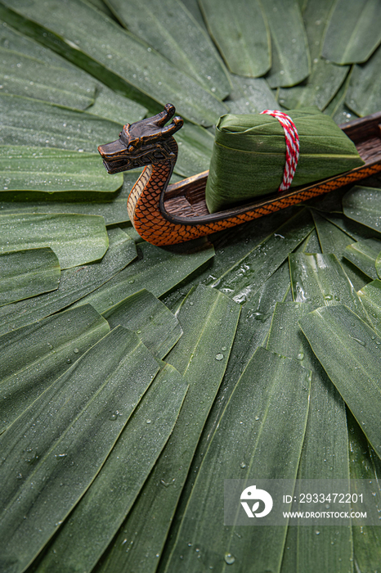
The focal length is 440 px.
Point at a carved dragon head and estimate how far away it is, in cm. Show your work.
Pixel: (142, 142)
Endpoints: (105, 165), (181, 119)
Apparent span = sqrt((181 - 105)^2 + (165 - 119)^2) = 89 px
Actual span ≈ 4.8 cm
Depth = focal length * actual span / apparent span = 440 * 4.8 / 89 = 23.7 cm
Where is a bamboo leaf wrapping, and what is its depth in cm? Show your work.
Pixel: (266, 155)
Endpoints: (209, 169), (348, 138)
Apparent span = sqrt((348 - 209)^2 + (169 - 138)^2) = 142 px
Actual span ≈ 8.9 cm
Depth = focal length * actual span / apparent span = 440 * 8.9 / 142 = 27.6 cm
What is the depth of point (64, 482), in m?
0.198
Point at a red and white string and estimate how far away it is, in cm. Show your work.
Pixel: (289, 146)
Endpoints: (281, 111), (289, 186)
Apparent span = sqrt((289 - 281)^2 + (186 - 111)^2) = 75 px
Actual span ≈ 4.7 cm
Depth = focal length * actual span / apparent span = 440 * 4.7 / 75 = 27.6 cm
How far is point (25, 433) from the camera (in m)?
0.206
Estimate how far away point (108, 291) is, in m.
0.259
